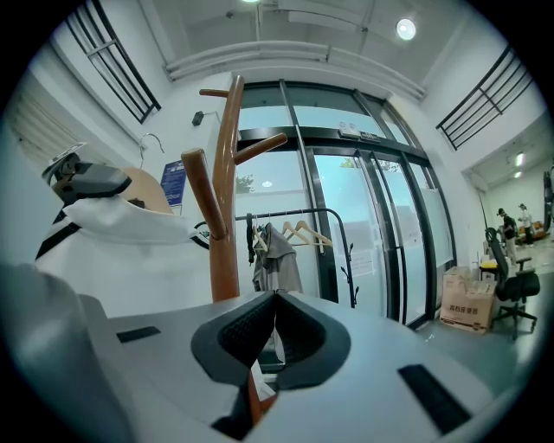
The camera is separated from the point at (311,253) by 1.14 m.
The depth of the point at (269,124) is 1.46 m.
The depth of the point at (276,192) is 1.30 m.
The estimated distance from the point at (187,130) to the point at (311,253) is 1.82 m.
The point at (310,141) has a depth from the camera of 1.39 m.
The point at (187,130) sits 1.07 m from the camera.
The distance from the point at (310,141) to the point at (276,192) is 0.79 m.
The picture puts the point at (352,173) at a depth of 1.35 m.
